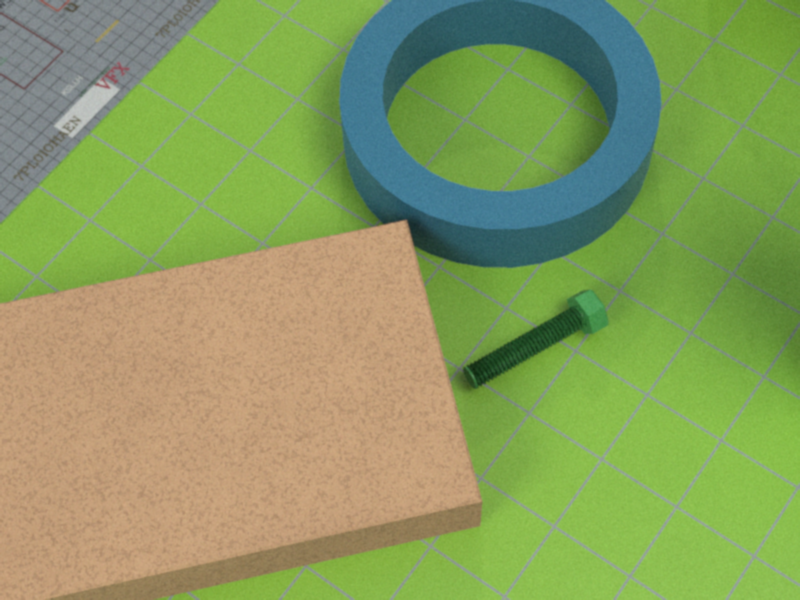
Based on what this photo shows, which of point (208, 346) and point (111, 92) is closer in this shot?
point (208, 346)

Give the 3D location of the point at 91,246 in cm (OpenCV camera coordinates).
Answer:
(-10.0, -1.7, 48.4)

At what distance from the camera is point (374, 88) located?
0.482m

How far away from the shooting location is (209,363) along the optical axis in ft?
1.438

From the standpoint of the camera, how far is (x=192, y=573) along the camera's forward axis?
1.361ft

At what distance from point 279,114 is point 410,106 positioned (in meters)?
0.045

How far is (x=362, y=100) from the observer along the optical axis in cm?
48.0

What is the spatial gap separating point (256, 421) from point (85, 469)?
0.050 metres

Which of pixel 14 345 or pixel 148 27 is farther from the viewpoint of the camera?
pixel 148 27

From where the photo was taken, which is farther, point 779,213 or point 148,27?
point 148,27

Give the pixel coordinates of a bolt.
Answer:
[540, 338]

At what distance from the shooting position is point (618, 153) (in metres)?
0.468

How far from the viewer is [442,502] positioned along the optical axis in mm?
416

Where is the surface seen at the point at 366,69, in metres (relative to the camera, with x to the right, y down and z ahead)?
(-0.011, -0.075, 0.486)

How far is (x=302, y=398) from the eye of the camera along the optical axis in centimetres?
43.2

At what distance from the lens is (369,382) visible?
43.4 centimetres

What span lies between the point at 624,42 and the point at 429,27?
0.065m

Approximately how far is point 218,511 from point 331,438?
0.125ft
